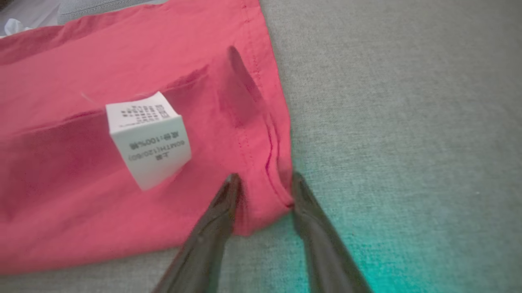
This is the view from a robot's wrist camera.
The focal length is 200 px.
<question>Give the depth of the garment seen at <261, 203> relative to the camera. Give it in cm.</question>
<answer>The garment seen at <261, 203> sits about 9.5 cm away.</answer>
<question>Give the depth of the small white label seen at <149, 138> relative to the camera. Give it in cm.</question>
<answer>The small white label seen at <149, 138> sits about 8.5 cm away.</answer>
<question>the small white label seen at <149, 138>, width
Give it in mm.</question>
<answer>About 29 mm across.</answer>
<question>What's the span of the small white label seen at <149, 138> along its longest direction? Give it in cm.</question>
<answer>Around 4.1 cm, longest side.</answer>
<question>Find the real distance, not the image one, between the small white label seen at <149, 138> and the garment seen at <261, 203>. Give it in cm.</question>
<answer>I'd say 5.7 cm.</answer>
